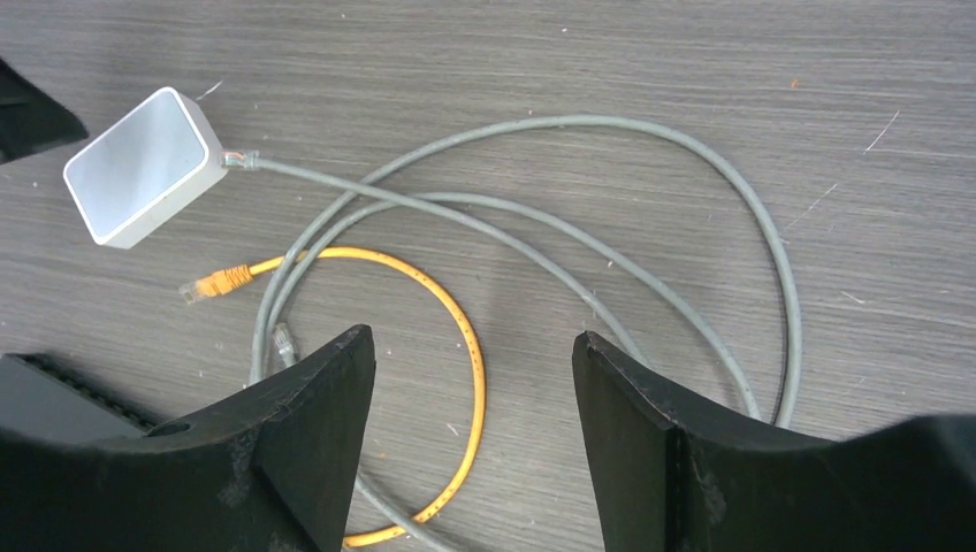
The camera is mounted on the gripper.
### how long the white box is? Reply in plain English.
The object referred to as the white box is roughly 10.7cm long.

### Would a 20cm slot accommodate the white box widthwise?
yes

